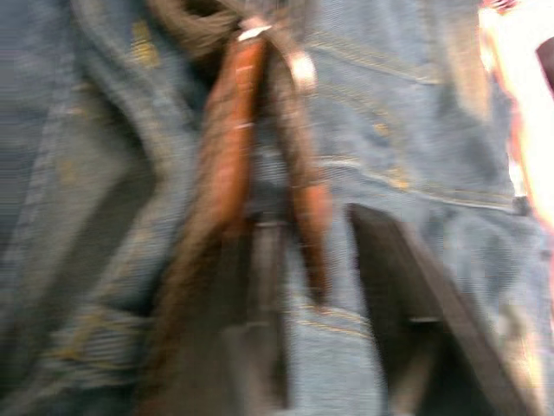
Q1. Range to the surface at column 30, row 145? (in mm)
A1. The estimated depth of the surface at column 30, row 145 from the camera is 82 mm.

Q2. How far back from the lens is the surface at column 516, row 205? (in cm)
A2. Along the camera's viewing axis, the surface at column 516, row 205 is 24.8 cm out.

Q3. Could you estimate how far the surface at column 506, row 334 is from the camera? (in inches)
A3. The estimated depth of the surface at column 506, row 334 from the camera is 8.5 in.

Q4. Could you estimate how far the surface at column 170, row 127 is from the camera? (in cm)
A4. The surface at column 170, row 127 sits 9.5 cm from the camera.

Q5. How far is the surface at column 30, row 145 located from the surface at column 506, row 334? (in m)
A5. The distance from the surface at column 30, row 145 to the surface at column 506, row 334 is 0.266 m.

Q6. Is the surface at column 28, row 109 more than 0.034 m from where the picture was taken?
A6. Yes.

